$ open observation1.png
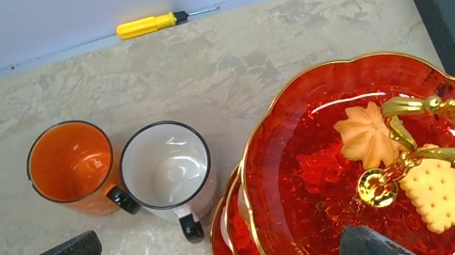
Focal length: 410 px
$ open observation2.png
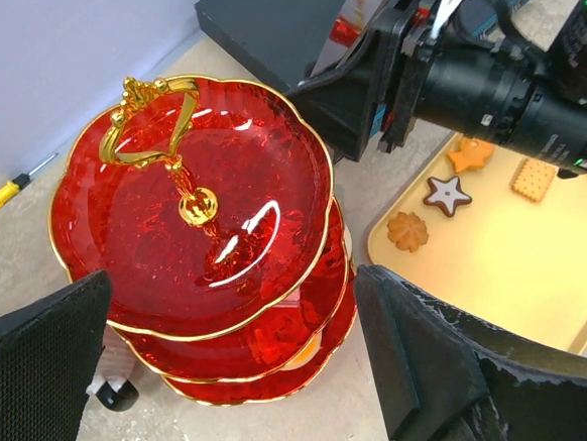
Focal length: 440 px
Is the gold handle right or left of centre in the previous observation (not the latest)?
right
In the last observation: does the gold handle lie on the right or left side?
left
